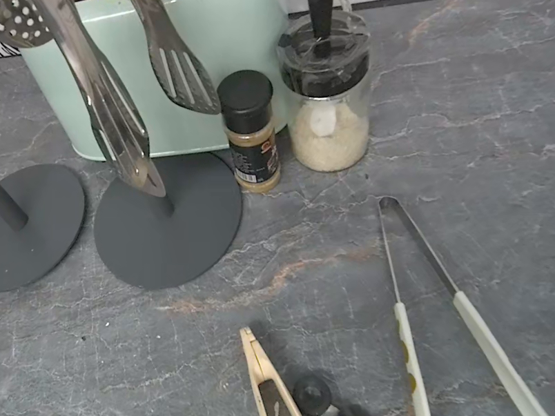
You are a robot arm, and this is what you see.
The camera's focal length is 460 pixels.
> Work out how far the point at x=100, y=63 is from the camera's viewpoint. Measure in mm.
187 millimetres
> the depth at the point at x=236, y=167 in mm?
393 millimetres
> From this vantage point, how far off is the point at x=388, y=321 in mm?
353 millimetres
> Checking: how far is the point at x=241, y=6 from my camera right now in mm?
323 millimetres
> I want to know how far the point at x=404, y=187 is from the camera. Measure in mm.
405 millimetres
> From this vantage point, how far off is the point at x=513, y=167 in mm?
404 millimetres
